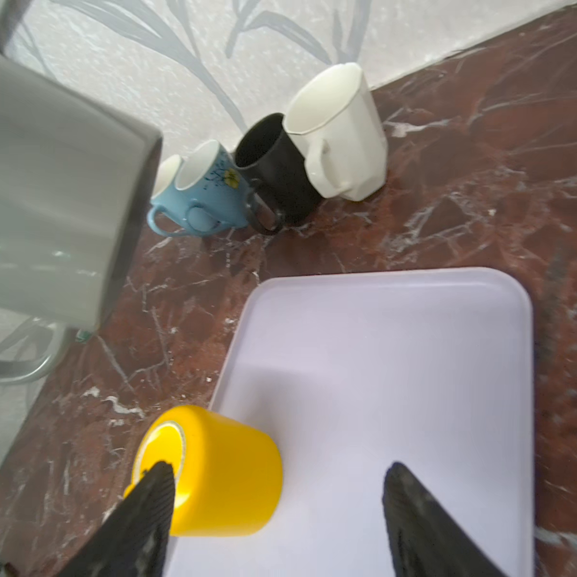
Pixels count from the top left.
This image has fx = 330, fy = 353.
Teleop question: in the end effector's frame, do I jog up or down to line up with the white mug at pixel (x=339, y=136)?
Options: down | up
up
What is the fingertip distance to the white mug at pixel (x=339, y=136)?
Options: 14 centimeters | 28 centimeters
28 centimeters
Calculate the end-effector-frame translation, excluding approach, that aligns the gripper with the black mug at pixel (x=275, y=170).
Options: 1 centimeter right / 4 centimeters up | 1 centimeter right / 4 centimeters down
1 centimeter right / 4 centimeters up
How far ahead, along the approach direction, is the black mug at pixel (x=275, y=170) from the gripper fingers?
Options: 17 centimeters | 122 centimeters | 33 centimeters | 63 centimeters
33 centimeters
